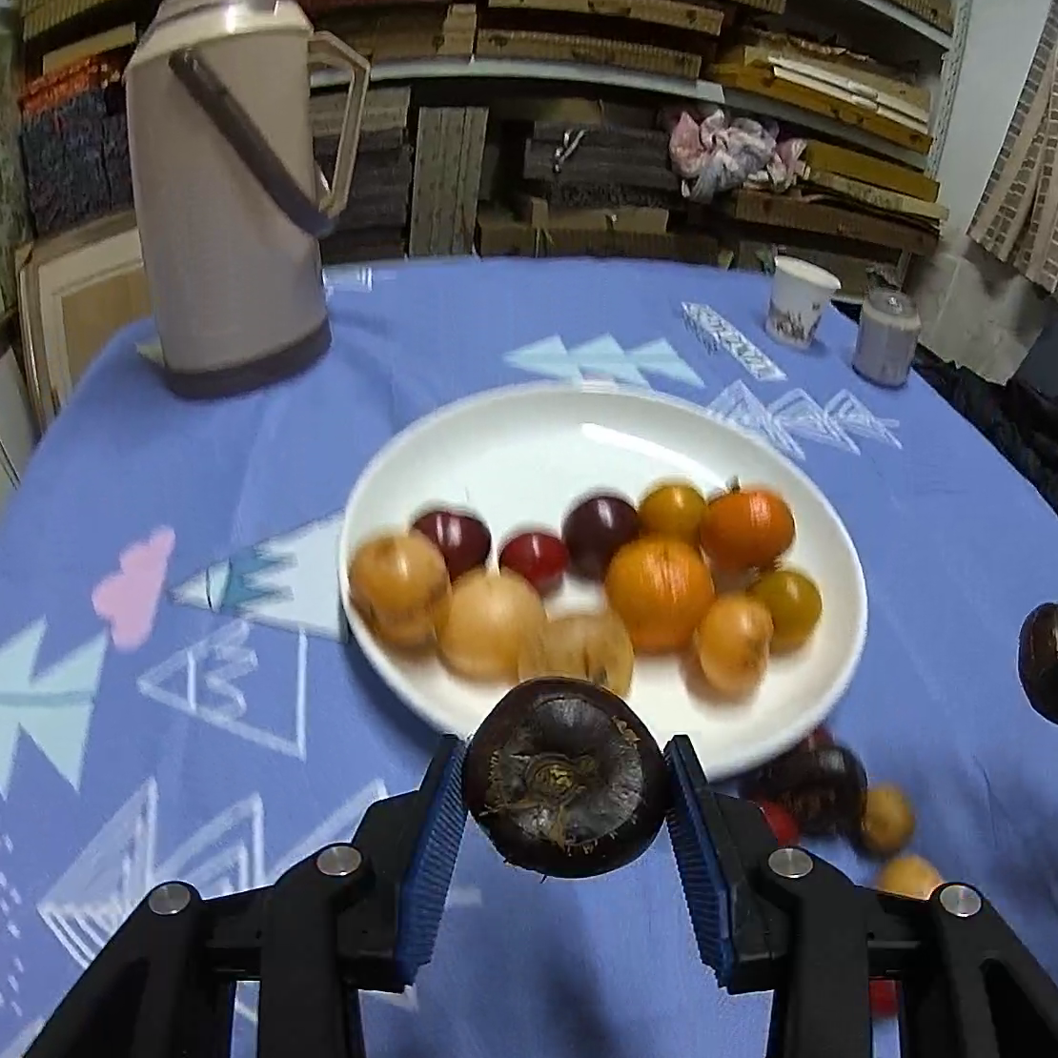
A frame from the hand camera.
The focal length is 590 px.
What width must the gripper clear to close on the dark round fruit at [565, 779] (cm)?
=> 3.7cm.
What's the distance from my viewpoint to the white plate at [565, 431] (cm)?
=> 35.3cm.
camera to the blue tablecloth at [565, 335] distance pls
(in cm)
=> 49.1cm.
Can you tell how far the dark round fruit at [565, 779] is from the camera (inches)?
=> 4.2in.
